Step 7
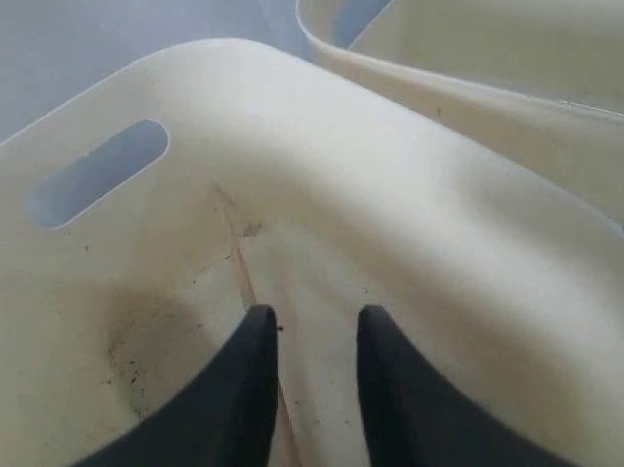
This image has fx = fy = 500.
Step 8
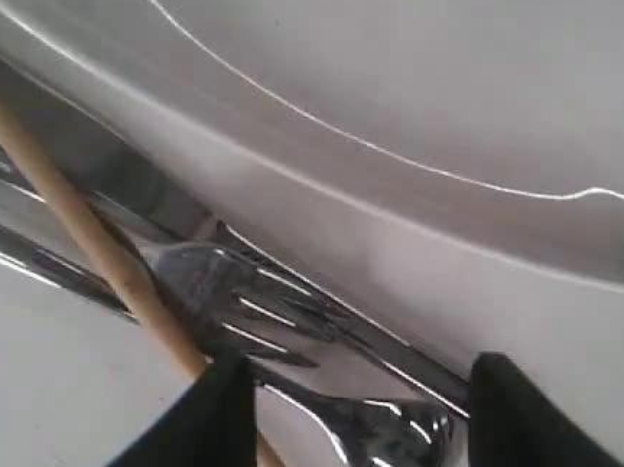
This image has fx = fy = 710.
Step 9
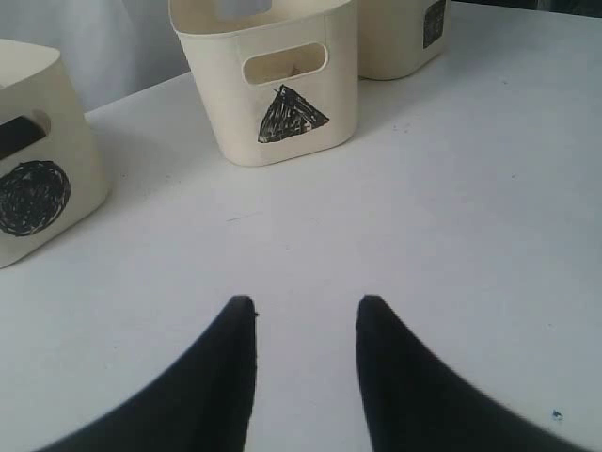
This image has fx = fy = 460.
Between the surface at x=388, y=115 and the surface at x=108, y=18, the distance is 46cm.
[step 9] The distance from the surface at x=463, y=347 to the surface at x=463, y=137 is 26cm.
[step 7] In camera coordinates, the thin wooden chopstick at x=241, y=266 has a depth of 33cm.
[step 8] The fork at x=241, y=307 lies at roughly 19cm from the camera.
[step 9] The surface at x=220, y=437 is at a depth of 10cm.
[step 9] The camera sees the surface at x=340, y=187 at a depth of 44cm.
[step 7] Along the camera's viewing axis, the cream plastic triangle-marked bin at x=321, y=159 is 24cm out.
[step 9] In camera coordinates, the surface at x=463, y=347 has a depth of 28cm.
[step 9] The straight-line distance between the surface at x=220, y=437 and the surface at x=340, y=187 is 35cm.
